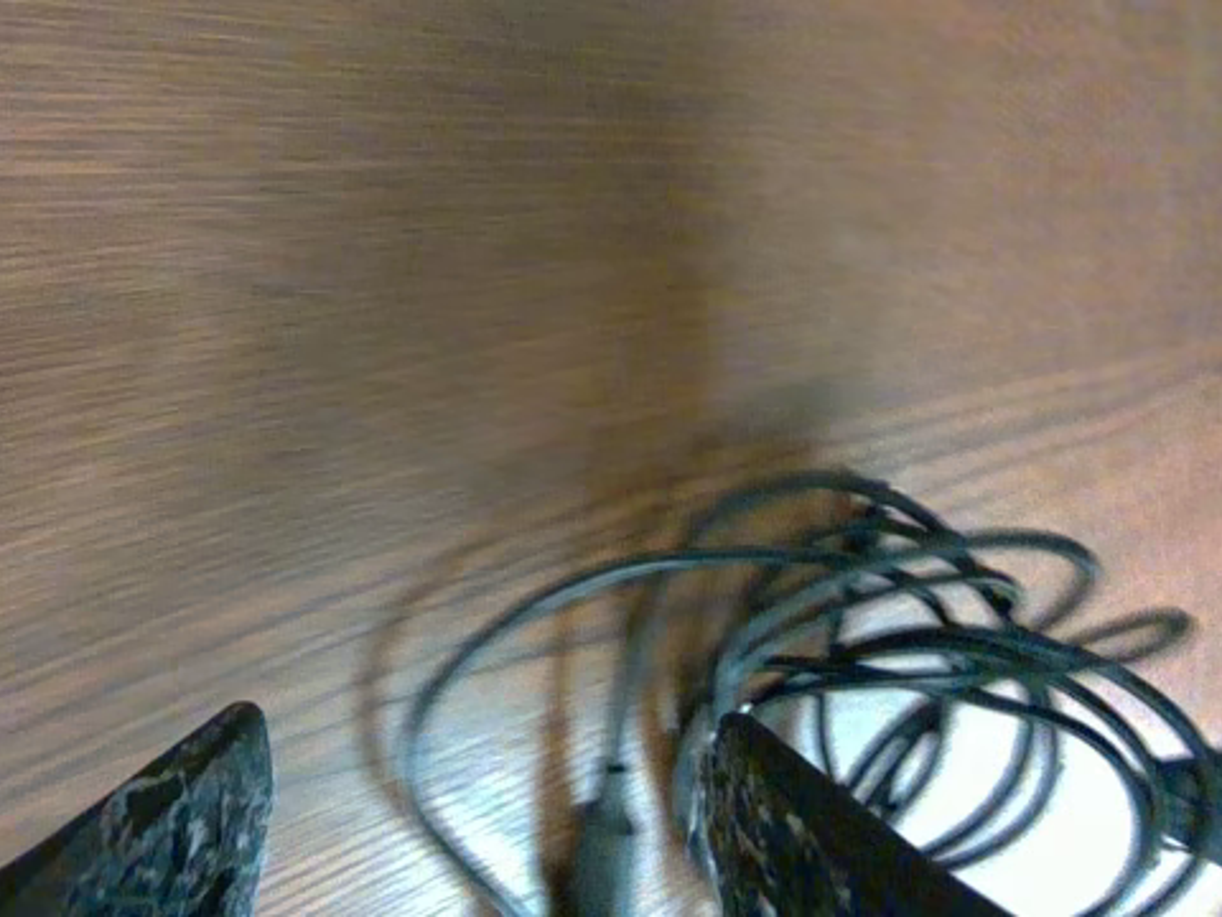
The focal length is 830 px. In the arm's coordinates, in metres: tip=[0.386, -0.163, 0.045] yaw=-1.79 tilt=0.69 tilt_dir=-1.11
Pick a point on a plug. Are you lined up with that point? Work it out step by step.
Plug: pixel (609, 834)
Where the gripper would land if lowered straight down: (324, 640)
Gap right in the picture ≈ 0.067 m
Gap up in the picture ≈ -0.053 m
Picture right, in the arm's axes = (cos(yaw), sin(yaw)) = (cos(-1.79), sin(-1.79)) = (-0.217, -0.976)
Picture up, in the arm's axes = (-sin(yaw), cos(yaw)) = (0.976, -0.217)
Move = gap right × picture right + gap up × picture up = 0.067 × (-0.217, -0.976) + (-0.053) × (0.976, -0.217) = (-0.066, -0.054) m
Target = tip + move = (0.386, -0.163) + (-0.066, -0.054) = (0.320, -0.217) m
Distance to move = √((-0.066)² + (-0.054)²) = 0.085 m
Lined up (within 0.02 m)? 0.085 ≥ 0.02, so no
